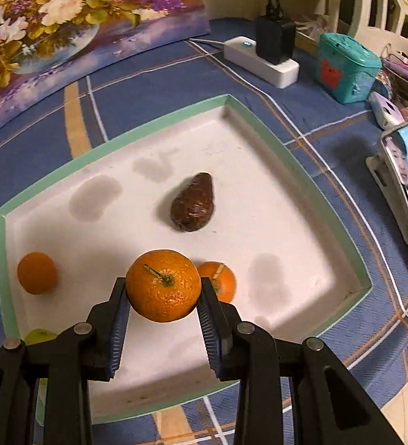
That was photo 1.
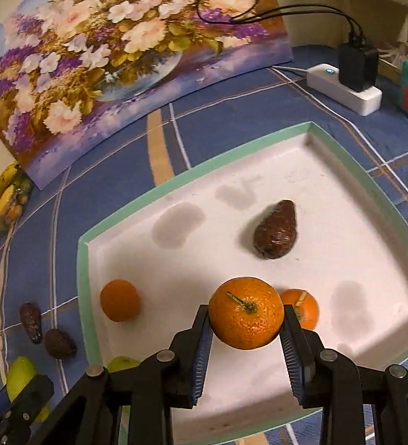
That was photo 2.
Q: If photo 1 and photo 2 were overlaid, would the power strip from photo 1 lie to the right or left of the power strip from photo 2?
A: Left.
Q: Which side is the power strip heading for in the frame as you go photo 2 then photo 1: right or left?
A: Left.
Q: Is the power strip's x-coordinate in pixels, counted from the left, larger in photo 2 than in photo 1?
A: Yes.
